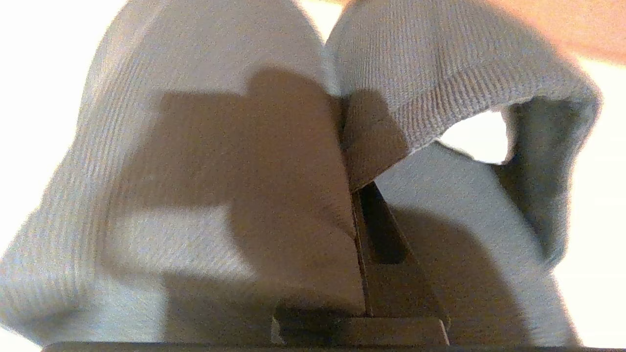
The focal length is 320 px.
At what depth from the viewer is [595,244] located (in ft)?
0.579

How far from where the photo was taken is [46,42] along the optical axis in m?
0.218

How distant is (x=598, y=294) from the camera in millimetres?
174

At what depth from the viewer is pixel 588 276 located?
0.176m

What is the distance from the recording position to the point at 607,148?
184 millimetres

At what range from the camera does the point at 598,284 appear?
17.4cm

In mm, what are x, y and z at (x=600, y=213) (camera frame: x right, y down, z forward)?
(163, 21, 178)

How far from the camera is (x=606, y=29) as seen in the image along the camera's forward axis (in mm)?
215

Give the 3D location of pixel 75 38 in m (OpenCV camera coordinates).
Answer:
(-0.169, -0.097, 0.219)

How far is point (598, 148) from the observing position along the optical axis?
7.36 inches

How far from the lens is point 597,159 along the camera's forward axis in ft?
0.600

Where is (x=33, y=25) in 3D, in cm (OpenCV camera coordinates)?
(-19.7, -10.6, 21.9)
